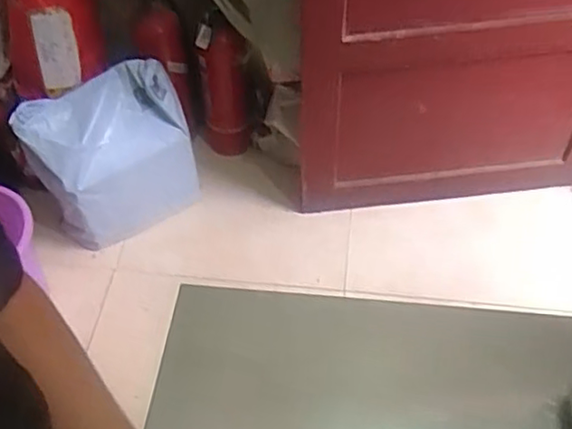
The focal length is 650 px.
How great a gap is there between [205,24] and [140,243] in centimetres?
58.1

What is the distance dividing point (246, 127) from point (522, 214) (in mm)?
779

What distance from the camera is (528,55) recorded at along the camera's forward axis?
58.59 inches

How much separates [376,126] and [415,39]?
0.786ft

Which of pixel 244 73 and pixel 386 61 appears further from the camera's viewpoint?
pixel 244 73

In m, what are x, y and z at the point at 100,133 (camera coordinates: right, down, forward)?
(-0.425, -0.186, 1.487)

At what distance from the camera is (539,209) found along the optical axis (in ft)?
5.741

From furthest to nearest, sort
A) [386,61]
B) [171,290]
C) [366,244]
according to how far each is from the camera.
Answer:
[366,244]
[171,290]
[386,61]

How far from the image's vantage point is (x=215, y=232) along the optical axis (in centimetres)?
178.4

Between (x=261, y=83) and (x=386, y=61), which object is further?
(x=261, y=83)

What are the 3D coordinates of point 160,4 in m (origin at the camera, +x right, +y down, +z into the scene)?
(-0.317, -0.529, 1.658)

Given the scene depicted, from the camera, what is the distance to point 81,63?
1583mm

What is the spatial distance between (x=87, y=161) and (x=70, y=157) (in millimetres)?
42

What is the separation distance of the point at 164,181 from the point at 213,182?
162 mm

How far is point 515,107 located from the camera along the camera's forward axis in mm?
1603

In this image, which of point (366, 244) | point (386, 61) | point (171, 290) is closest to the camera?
point (386, 61)

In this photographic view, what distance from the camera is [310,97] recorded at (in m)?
1.554

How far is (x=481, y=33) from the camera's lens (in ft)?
4.574

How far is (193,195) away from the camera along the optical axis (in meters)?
1.734

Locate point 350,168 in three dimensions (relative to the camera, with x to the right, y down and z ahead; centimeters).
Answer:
(16.3, -11.5, 166.2)

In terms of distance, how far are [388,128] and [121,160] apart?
681 millimetres

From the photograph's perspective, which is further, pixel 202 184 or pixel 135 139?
pixel 202 184

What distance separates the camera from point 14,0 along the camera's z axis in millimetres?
1553
